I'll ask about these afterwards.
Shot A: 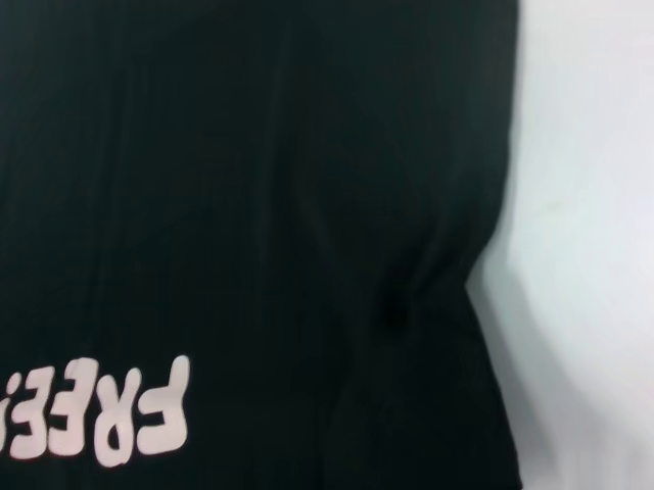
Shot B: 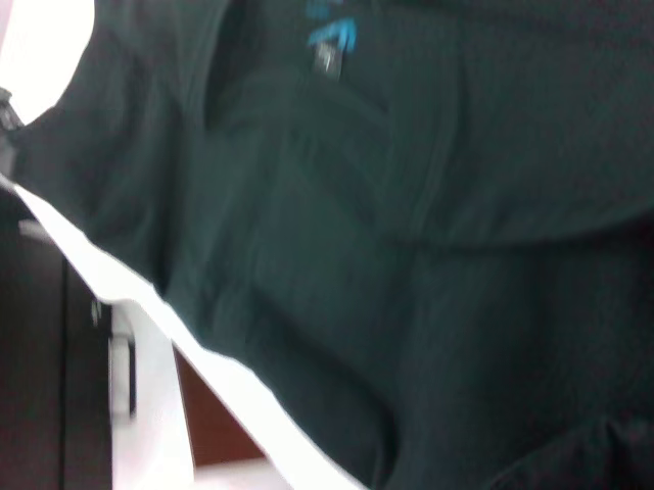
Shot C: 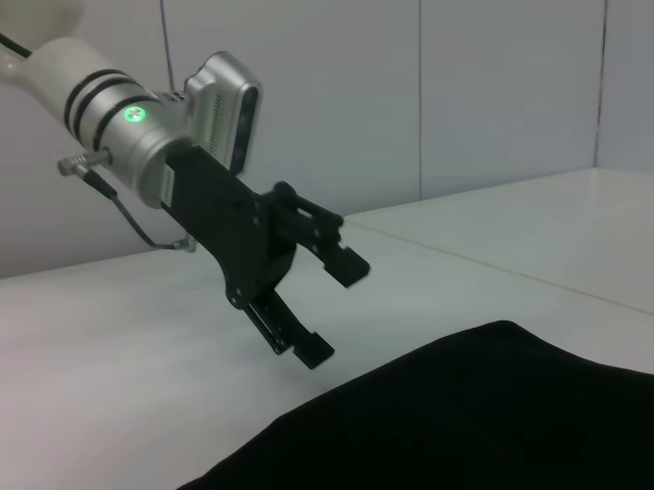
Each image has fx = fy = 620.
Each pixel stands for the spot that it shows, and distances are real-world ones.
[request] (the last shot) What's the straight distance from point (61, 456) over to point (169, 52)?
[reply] about 58.9 cm
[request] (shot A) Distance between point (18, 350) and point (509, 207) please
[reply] about 33.3 cm
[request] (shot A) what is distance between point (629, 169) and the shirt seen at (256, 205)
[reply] about 17.7 cm
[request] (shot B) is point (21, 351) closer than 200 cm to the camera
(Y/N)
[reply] Y
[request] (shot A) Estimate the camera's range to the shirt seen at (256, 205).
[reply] about 32.3 cm
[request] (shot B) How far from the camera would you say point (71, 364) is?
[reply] about 94.4 cm
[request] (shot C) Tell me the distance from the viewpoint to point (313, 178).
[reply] about 94.8 cm
